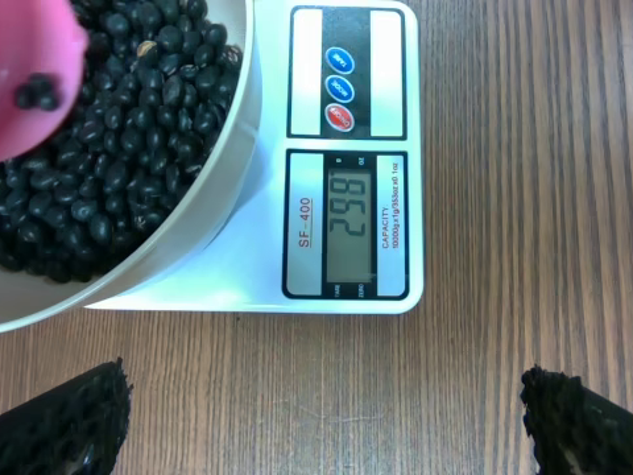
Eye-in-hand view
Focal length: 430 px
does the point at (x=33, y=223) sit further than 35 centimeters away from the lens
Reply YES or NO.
NO.
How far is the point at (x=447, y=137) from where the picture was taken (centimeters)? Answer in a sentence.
I'd say 21.0 centimeters.
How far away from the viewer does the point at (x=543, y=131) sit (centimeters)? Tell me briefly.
Roughly 20.5 centimeters.
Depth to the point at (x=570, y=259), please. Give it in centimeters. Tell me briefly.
Somewhere near 19.5 centimeters.
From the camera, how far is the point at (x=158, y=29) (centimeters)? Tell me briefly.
About 17.7 centimeters from the camera.
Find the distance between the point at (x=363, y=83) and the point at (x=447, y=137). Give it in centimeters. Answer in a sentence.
My estimate is 5.0 centimeters.
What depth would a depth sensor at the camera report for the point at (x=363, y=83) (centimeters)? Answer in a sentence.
I'd say 20.1 centimeters.
